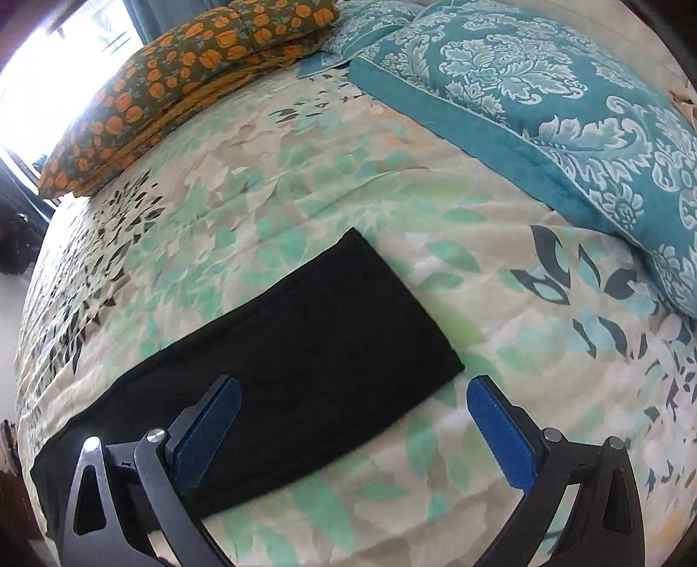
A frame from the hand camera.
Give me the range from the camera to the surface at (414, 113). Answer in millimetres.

273 mm.

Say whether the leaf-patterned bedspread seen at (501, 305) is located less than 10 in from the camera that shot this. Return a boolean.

True

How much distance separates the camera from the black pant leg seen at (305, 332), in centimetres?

17.5 cm.

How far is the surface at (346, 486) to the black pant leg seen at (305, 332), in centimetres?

10.3 cm.

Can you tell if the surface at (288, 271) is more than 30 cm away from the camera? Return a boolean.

False

